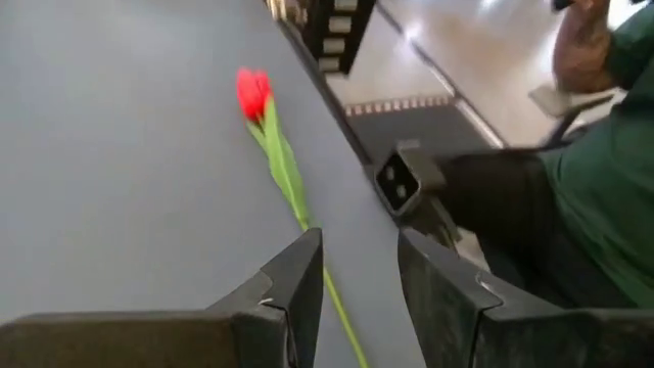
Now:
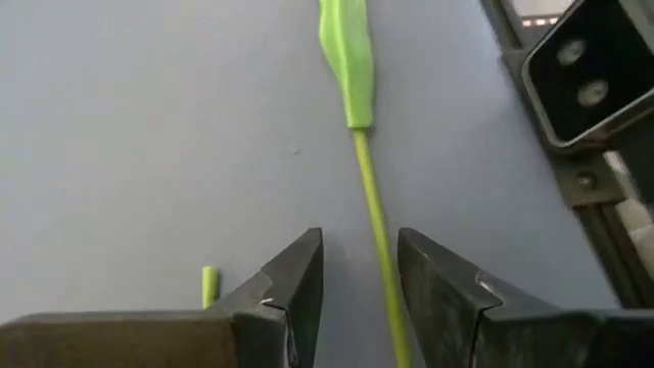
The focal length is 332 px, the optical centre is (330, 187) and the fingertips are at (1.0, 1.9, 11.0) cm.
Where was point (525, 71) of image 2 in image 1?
[375, 178]
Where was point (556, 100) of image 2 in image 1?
[389, 192]
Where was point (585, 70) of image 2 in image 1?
[396, 181]
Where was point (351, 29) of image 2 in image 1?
[289, 166]
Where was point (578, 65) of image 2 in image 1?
[394, 179]
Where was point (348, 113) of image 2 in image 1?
[296, 212]
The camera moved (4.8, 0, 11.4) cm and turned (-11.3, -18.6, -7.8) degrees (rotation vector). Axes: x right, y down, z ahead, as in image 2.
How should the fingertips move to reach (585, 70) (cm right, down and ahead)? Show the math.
In image 1: (396, 181)
Lens distortion: small
Corrected for the turn = (396, 181) rotated by (11.3, 18.6, 7.8) degrees = (529, 127)
Disparity in y = 127 - 70 = 57 px
Pixels from centre = 127 - 187 = -60 px
Depth = (focal length * move down - pixels from centre * move ahead) / disparity = (332 * 0 - (-60) * 11.4) / 57 = (0 - (-684)) / 57 = 684 / 57 = 12.0 cm
Right of the camera = (x - centre x) * depth / focal length = (585 - 330) * 12.0 / 332 = 9.2 cm
Down from the camera = (y - centre y) * depth / focal length = (70 - 187) * 12.0 / 332 = -4.2 cm
Offset = (right, down, depth) - fingertips = (9.2, -4.2, 12.0) - (1.0, 1.9, 11.0) = (8.2, -6.1, 1.0) cm
Between the fingers? no
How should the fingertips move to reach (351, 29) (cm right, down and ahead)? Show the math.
In image 1: (289, 166)
Lens distortion: small
Corrected for the turn = (289, 166) rotated by (11.3, 18.6, 7.8) degrees = (407, 99)
Disparity in y = 99 - 29 = 70 px
Pixels from centre = 99 - 187 = -88 px
Depth = (focal length * move down - pixels from centre * move ahead) / disparity = (332 * 0 - (-88) * 11.4) / 70 = (0 - (-1003.2)) / 70 = 1003.2 / 70 = 14.3 cm
Right of the camera = (x - centre x) * depth / focal length = (351 - 330) * 14.3 / 332 = 0.9 cm
Down from the camera = (y - centre y) * depth / focal length = (29 - 187) * 14.3 / 332 = -6.8 cm
Offset = (right, down, depth) - fingertips = (0.9, -6.8, 14.3) - (1.0, 1.9, 11.0) = (-0.1, -8.7, 3.3) cm
Between the fingers? no
